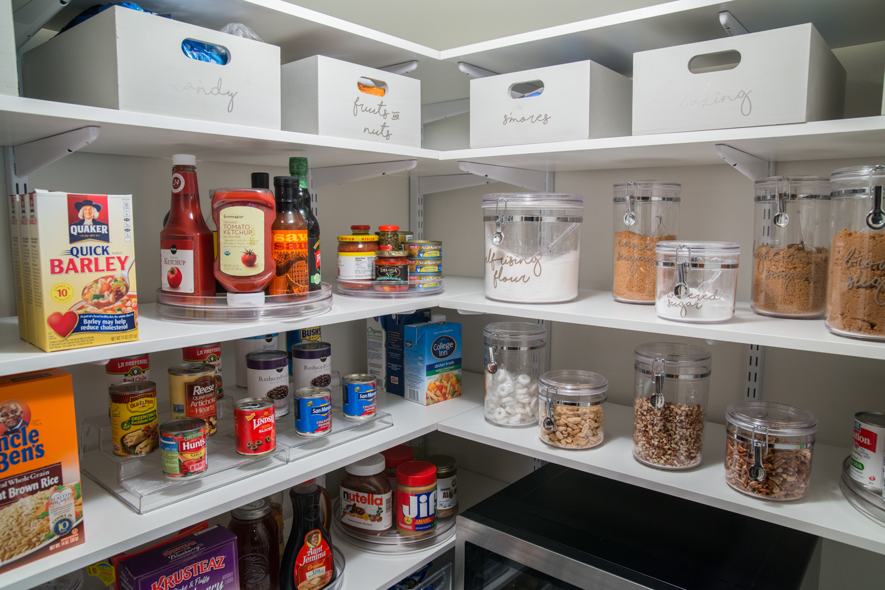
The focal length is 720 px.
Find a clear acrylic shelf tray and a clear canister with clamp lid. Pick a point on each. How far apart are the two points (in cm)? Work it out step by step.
Clear acrylic shelf tray: pixel (220, 457), depth ≈ 111.6 cm
Clear canister with clamp lid: pixel (670, 404), depth ≈ 113.0 cm
Gap in the image plane ≈ 70.4 cm
Depth gap = 113.0 - 111.6 = 1.4 cm
Distance = √(gap in the image plane² + depth gap²) = √(70.4² + 1.4²) = 70.4 cm
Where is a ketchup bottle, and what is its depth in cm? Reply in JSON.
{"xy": [187, 237], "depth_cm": 104.6}
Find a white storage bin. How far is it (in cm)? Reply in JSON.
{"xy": [157, 70], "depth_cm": 93.4}
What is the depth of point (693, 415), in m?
1.119
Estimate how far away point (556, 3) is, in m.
1.488
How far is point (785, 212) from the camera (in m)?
1.097
